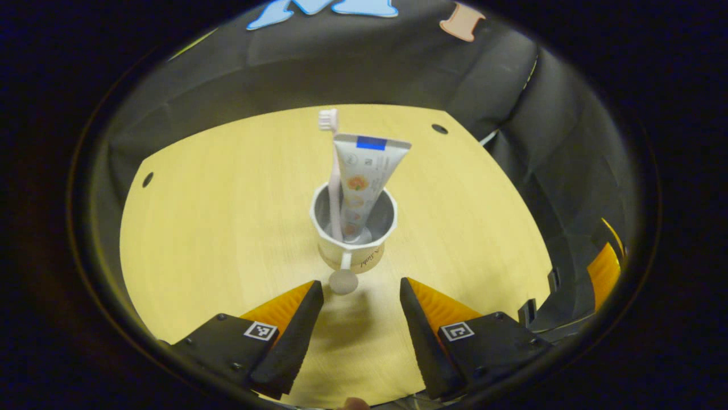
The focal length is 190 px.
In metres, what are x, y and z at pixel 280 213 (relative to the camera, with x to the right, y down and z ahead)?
(-0.132, 0.008, 0.266)

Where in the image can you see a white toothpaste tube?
[364, 176]

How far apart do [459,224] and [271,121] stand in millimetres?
506

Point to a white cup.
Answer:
[354, 246]

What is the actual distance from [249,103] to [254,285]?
1.606 ft

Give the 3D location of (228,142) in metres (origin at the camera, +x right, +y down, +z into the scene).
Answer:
(-0.326, -0.184, 0.319)

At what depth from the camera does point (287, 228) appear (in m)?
0.258

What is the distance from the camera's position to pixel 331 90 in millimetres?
380

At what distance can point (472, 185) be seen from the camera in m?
0.362

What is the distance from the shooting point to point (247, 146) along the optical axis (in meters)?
0.317

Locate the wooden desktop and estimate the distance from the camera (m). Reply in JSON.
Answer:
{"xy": [216, 228], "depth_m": 0.230}

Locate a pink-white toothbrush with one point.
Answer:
(335, 181)

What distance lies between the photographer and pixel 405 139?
381 mm

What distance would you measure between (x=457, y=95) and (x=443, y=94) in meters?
0.051

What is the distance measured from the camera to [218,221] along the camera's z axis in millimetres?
235

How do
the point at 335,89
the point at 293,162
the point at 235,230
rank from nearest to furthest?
the point at 235,230
the point at 293,162
the point at 335,89

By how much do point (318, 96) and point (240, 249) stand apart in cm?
44.9

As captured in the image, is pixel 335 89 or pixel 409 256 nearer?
pixel 409 256

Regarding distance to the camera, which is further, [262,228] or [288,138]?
[288,138]

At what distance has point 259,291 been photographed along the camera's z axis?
0.204 m

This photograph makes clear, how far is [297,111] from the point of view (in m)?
0.401
